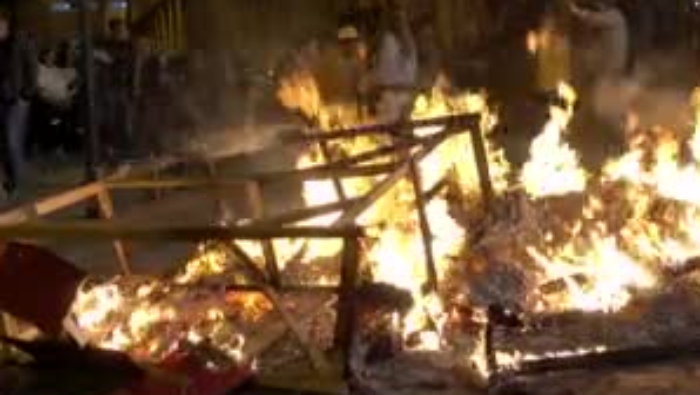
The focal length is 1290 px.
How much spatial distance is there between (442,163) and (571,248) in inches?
68.9

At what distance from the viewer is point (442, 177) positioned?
839cm

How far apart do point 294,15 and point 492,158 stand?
2865 centimetres

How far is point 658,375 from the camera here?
229 inches

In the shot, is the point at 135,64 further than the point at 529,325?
Yes

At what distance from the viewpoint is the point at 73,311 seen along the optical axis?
6461 mm

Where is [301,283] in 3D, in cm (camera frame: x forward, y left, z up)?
(758, 28, -50)

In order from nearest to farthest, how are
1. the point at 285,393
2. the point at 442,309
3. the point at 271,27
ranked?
the point at 285,393 → the point at 442,309 → the point at 271,27

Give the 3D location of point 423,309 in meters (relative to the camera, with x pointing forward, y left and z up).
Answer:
(6.56, -0.37, -0.56)

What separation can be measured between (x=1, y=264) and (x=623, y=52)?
1005cm

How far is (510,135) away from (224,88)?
6.26m

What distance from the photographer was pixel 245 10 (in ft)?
155

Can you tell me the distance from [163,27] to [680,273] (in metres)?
57.5

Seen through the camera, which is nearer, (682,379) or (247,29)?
(682,379)

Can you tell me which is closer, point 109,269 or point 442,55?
point 109,269

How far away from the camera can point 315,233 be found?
542 centimetres

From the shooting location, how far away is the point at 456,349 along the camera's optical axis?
6.25 meters

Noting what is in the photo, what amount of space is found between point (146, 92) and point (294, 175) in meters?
12.9

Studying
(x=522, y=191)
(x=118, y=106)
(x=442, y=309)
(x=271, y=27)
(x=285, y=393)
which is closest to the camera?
(x=285, y=393)

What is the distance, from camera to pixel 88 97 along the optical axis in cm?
1270

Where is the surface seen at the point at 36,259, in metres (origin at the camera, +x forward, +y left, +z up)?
(5.85, 1.44, -0.29)

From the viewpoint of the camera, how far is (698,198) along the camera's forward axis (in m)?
7.98

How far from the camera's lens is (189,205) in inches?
327
